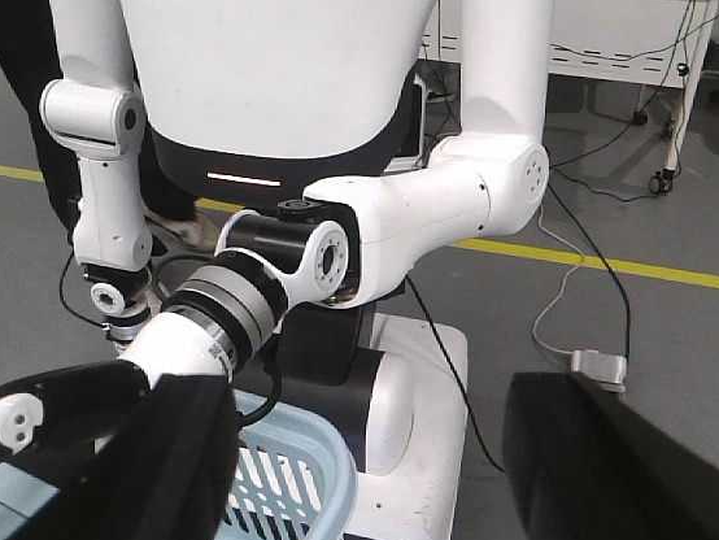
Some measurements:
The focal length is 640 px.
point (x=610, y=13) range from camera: 198.9 centimeters
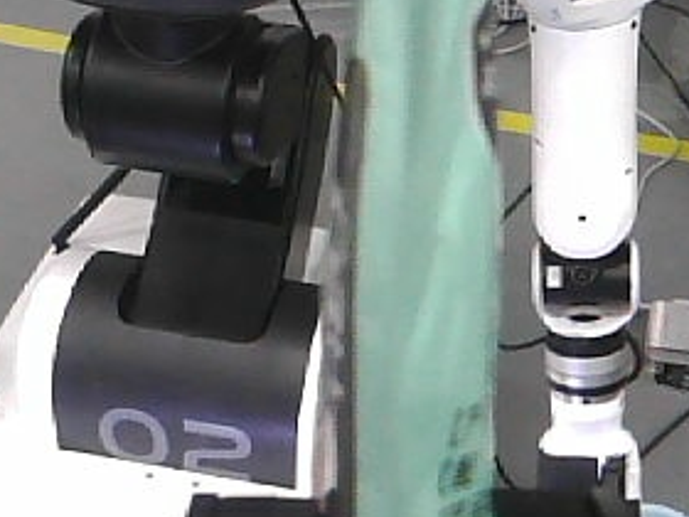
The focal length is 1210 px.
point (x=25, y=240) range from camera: 172.9 centimeters
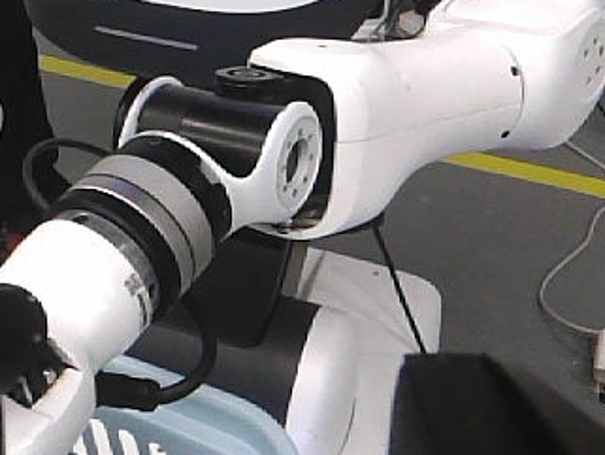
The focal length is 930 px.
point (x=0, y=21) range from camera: 81.5 centimeters
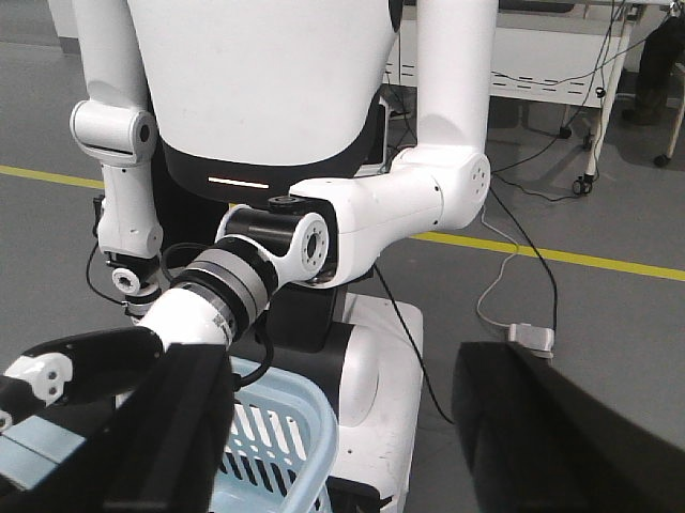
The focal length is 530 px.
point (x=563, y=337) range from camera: 157.7 centimeters
